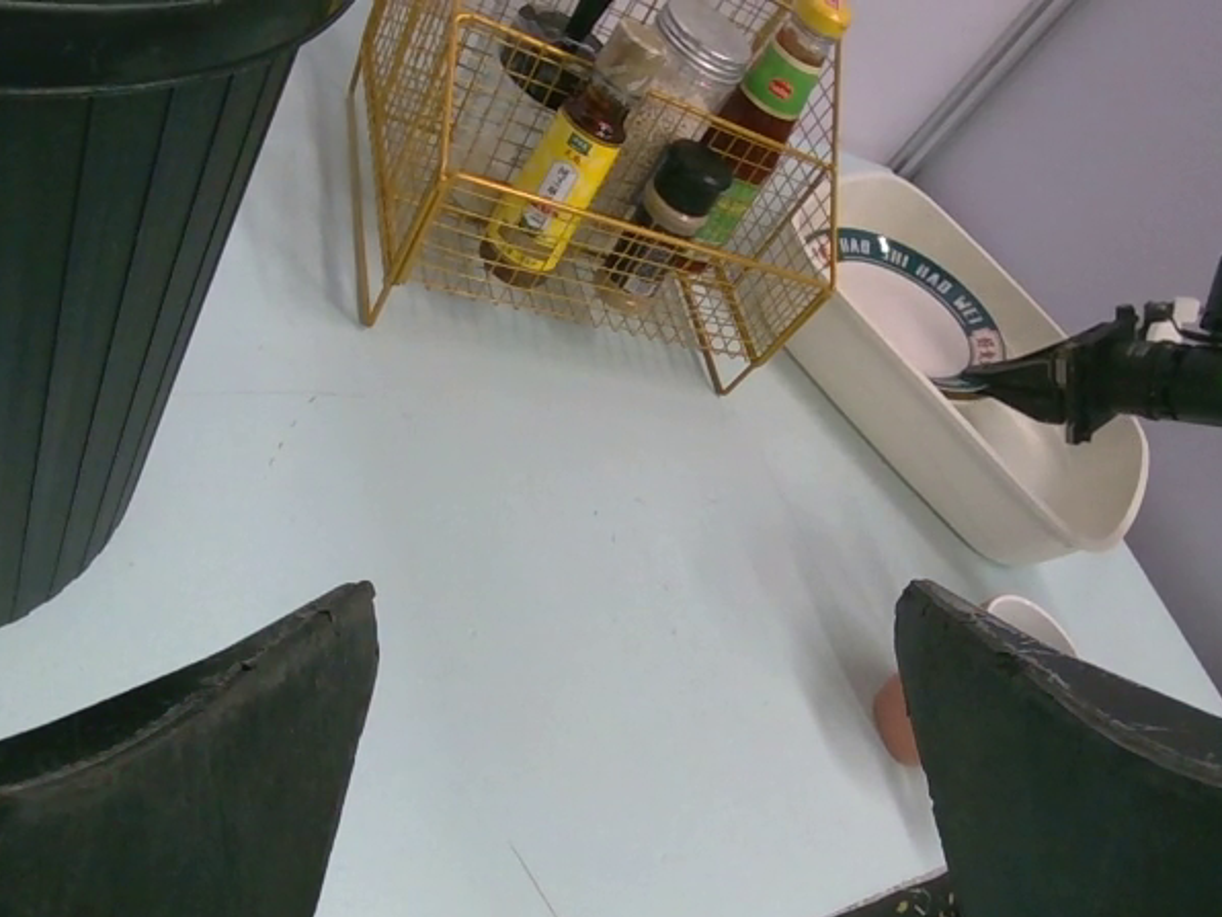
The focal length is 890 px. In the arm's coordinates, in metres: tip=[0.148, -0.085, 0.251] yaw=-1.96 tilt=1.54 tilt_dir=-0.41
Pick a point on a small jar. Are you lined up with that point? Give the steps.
Small jar: pixel (689, 183)
Spot straight below the gripper: (301, 912)
Error right in the picture ~ 0.098 m
Error up in the picture ~ 0.364 m
Picture right, in the arm's axes = (cos(yaw), sin(yaw)) = (cos(-1.96), sin(-1.96)) = (-0.379, -0.925)
Picture up, in the arm's axes = (-sin(yaw), cos(yaw)) = (0.925, -0.379)
Move = error right * picture right + error up * picture up = 0.098 * (-0.379, -0.925) + 0.364 * (0.925, -0.379) = (0.300, -0.229) m
Goal = tip + move = (0.148, -0.085) + (0.300, -0.229) = (0.448, -0.314) m
Length of the move = sqrt(0.300**2 + (-0.229)**2) = 0.377 m
Lined up (within 0.02 m)? 0.377 >= 0.02, so no
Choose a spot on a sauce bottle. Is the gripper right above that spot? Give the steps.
Sauce bottle: pixel (562, 175)
Spot straight below the gripper: (301, 912)
Error right in the picture ~ 0.029 m
Error up in the picture ~ 0.338 m
Picture right, in the arm's axes = (cos(yaw), sin(yaw)) = (cos(-1.96), sin(-1.96)) = (-0.379, -0.925)
Picture up, in the arm's axes = (-sin(yaw), cos(yaw)) = (0.925, -0.379)
Move = error right * picture right + error up * picture up = 0.029 * (-0.379, -0.925) + 0.338 * (0.925, -0.379) = (0.302, -0.155) m
Goal = tip + move = (0.148, -0.085) + (0.302, -0.155) = (0.450, -0.240) m
Length of the move = sqrt(0.302**2 + (-0.155)**2) = 0.339 m
Lined up (within 0.02 m)? 0.339 >= 0.02, so no
